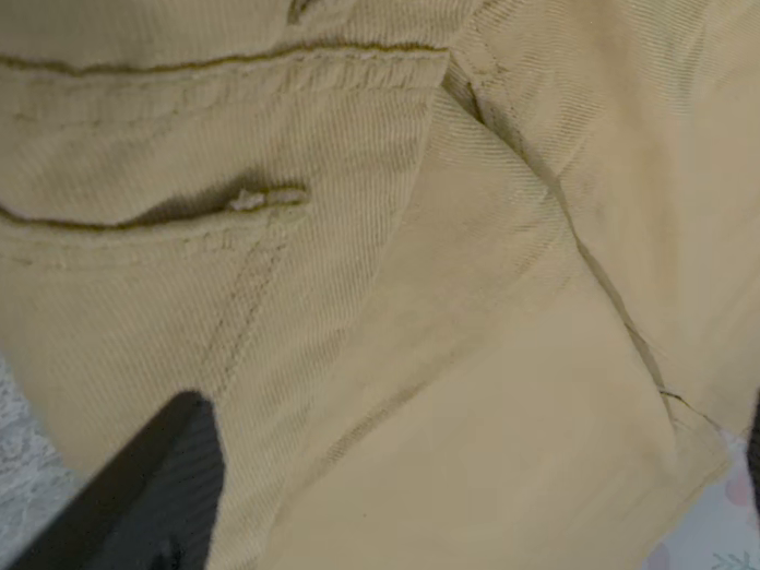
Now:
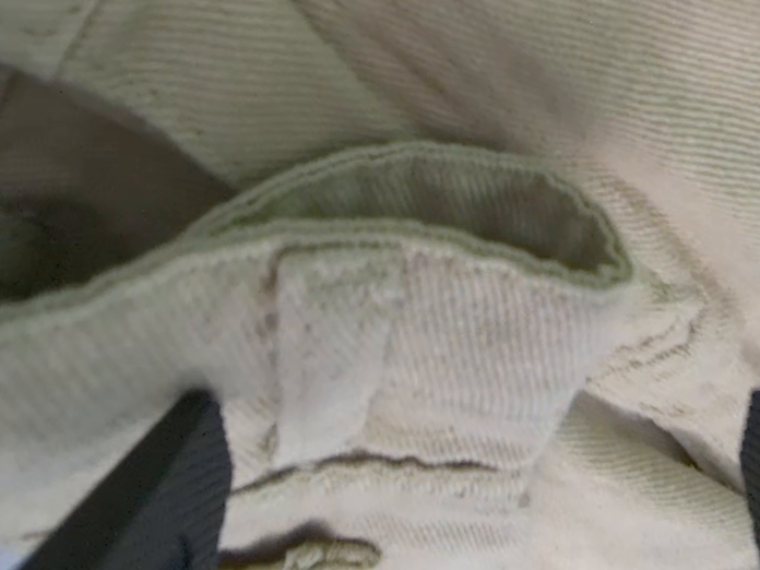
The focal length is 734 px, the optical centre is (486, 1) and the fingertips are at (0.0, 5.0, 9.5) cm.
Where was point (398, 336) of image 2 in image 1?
out of view
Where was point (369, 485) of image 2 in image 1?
[338, 75]
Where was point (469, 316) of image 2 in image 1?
out of view
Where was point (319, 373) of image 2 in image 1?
out of view
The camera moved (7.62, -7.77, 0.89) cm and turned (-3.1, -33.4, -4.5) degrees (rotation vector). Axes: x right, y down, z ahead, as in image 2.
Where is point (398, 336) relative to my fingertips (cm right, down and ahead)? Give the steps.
In image 1: out of view, so can't triangulate
Depth ≈ 10.0 cm
Right of the camera ≈ -1.2 cm
Down from the camera ≈ 4.3 cm
Offset = (right, down, depth) - fingertips = (-1.2, 4.3, 10.0) - (0.0, 5.0, 9.5) = (-1.2, -0.7, 0.5) cm
Would the fingertips close on that exact spot? maybe
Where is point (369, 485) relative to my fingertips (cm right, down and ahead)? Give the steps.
In image 1: (338, 75)
Lens distortion: small
With the camera's turn undone = (338, 75) rotated by (3.1, 33.4, 4.5) degrees = (778, 42)
Disparity in y = 42 - 485 = -443 px
Pixels from centre = 42 - 1 = 41 px
Depth = (focal length × move down - pixels from centre × move ahead) / disparity = (734 × (-7.77) - 41 × 0.89) / (-443) = (-5703.18 - 36.49) / (-443) = -5739.67 / (-443) = 13.0 cm
Right of the camera ≈ -2.1 cm
Down from the camera ≈ 8.0 cm
Offset = (right, down, depth) - fingertips = (-2.1, 8.0, 13.0) - (0.0, 5.0, 9.5) = (-2.1, 3.0, 3.5) cm
Would the fingertips close on that exact spot? no
